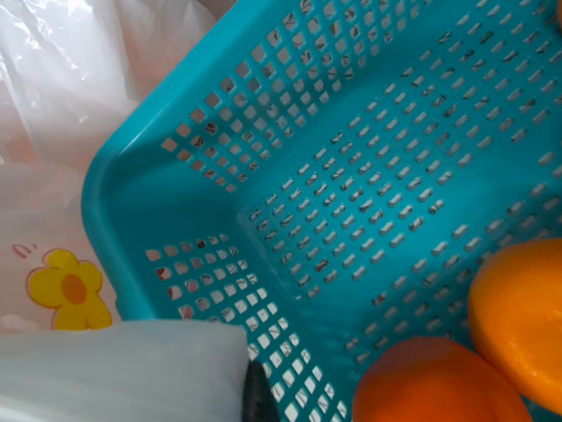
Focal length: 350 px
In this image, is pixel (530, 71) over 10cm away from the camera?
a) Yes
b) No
a

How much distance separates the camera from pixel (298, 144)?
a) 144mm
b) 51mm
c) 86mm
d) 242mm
d

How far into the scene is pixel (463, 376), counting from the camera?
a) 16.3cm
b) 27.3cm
a

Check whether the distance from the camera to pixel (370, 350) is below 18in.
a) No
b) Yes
b

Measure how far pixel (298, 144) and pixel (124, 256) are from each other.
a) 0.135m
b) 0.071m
a

